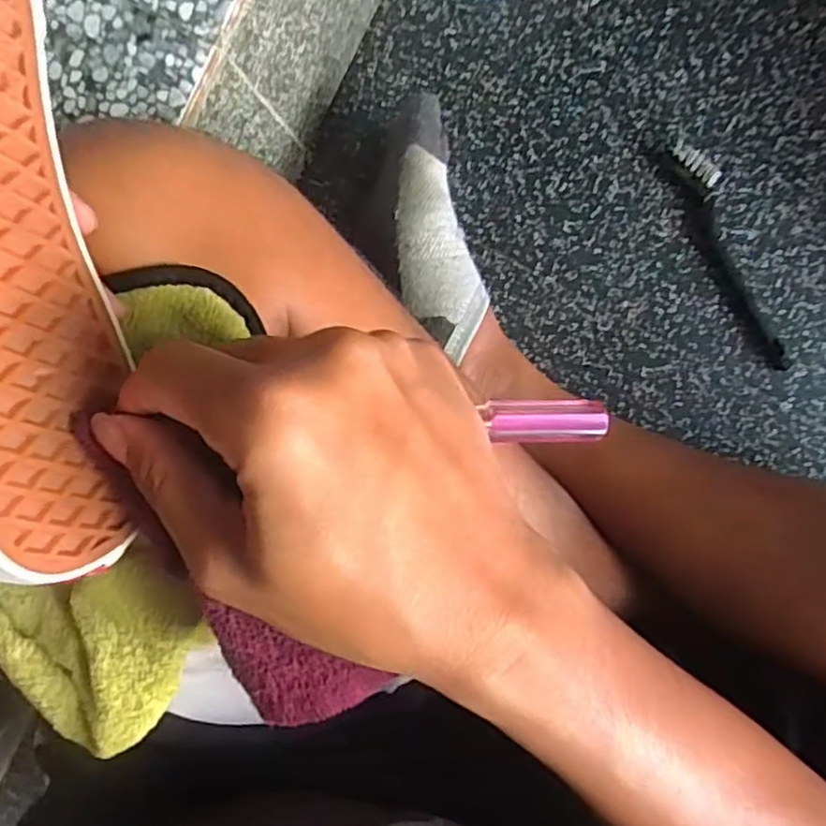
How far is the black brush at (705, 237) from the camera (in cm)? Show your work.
Opposite edges: (673, 140), (789, 367)
True size parallel to the image plane ≈ 18.1 cm
Apparent size = √((789 − 673)² + (367 − 140)²) = 255 px
Focal length ≈ 690 px
Distance = focal length × true size / apparent size = 690 × 18.1 / 255 = 49.0 cm
